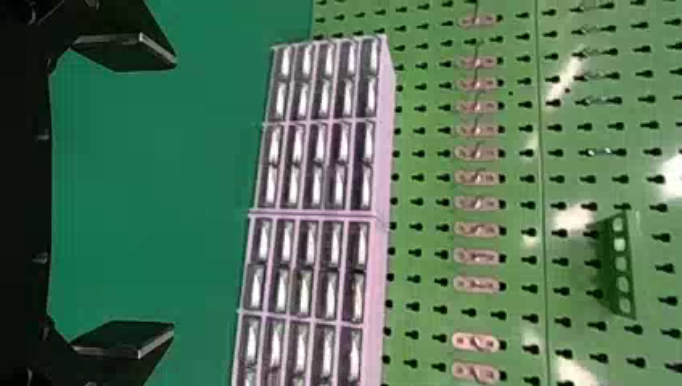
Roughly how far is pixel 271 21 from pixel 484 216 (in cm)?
55.4

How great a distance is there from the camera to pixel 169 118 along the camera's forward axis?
17.00 inches

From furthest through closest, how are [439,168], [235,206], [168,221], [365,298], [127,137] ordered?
1. [439,168]
2. [235,206]
3. [365,298]
4. [168,221]
5. [127,137]

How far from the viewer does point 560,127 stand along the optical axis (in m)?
0.656

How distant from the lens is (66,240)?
0.314 m

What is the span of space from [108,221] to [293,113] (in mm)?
364

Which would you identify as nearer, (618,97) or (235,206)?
(235,206)

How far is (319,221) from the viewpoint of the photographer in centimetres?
56.9

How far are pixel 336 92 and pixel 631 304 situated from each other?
56.8cm

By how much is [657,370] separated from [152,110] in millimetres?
811

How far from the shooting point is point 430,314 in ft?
2.094

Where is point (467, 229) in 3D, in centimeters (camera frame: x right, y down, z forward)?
(23.4, 6.2, 65.2)

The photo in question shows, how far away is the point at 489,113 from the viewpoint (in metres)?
0.688

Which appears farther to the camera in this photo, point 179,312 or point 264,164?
point 264,164

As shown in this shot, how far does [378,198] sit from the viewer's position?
59.1 cm

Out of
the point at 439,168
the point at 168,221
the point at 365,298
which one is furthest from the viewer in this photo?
the point at 439,168

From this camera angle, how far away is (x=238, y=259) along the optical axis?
582 millimetres

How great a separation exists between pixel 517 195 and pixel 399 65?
0.371 meters

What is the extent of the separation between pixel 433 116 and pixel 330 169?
0.273 meters

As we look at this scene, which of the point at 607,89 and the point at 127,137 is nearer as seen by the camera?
the point at 127,137

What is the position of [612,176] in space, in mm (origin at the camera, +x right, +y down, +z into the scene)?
(475, -35, 606)

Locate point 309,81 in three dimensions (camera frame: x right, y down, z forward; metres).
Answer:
(-0.060, -0.210, 0.633)

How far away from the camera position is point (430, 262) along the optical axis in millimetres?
658
